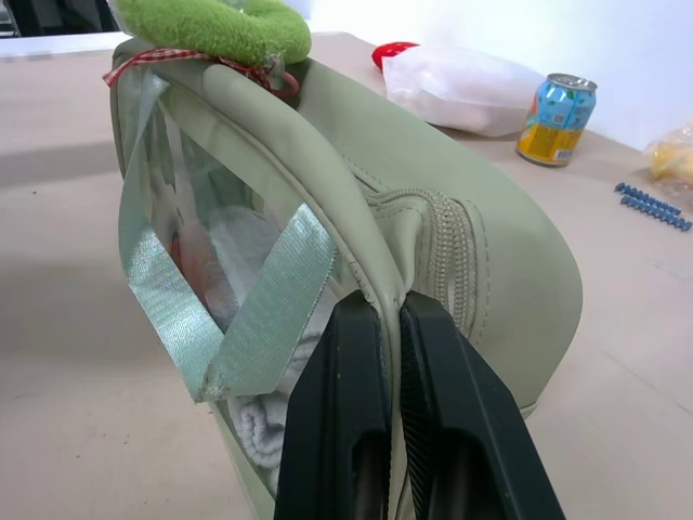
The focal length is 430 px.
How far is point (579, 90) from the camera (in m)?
0.44
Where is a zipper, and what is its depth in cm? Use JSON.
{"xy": [448, 281], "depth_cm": 10.9}
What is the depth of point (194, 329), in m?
0.18
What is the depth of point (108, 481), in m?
0.19
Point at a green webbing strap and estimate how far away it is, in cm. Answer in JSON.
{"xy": [244, 362], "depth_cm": 13.3}
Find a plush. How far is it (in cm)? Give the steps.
Location: (258, 31)
Edge pixels: (131, 32), (309, 32)
Span in pixels = 309 - 131 = 178 px
Actual span ~ 6.6 cm
Distance = focal length * actual span / span in pixels = 430 * 6.6 / 178 = 15.9 cm
